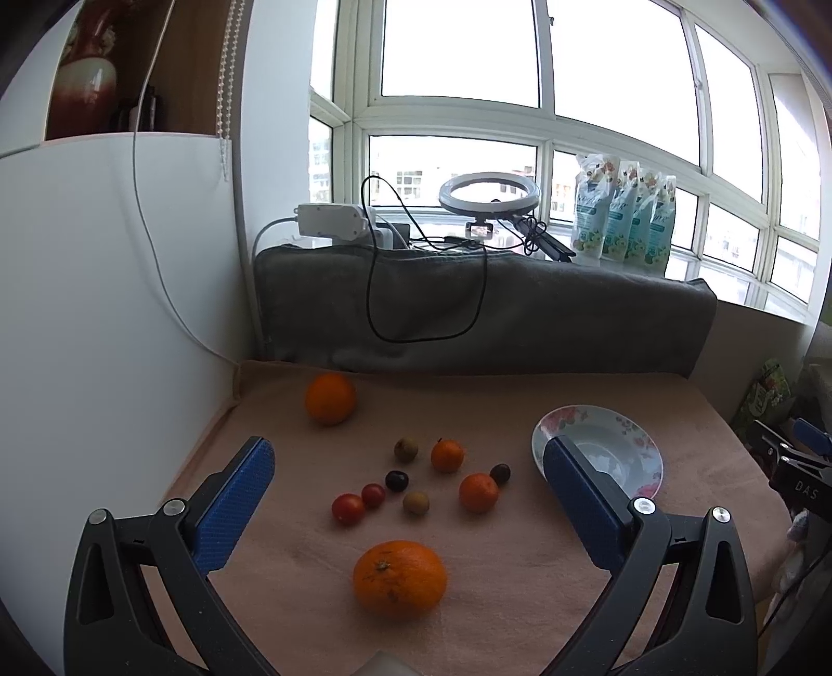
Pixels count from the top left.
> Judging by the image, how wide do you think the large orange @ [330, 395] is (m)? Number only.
0.066
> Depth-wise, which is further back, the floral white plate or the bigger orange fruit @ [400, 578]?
floral white plate
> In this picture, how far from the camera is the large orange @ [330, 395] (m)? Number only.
0.392
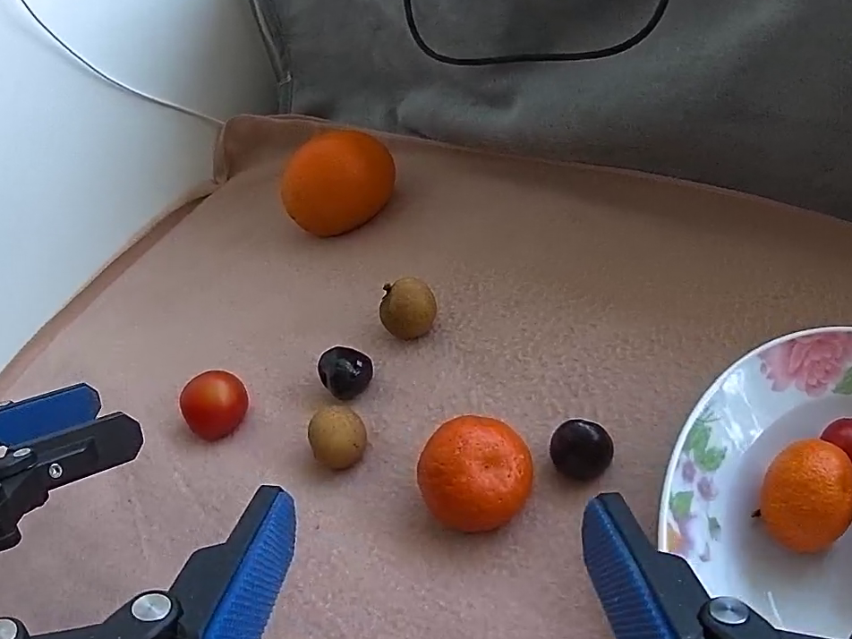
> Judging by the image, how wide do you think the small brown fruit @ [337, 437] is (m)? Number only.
0.023
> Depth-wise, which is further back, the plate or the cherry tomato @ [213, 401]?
cherry tomato
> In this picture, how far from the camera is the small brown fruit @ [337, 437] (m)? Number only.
0.216
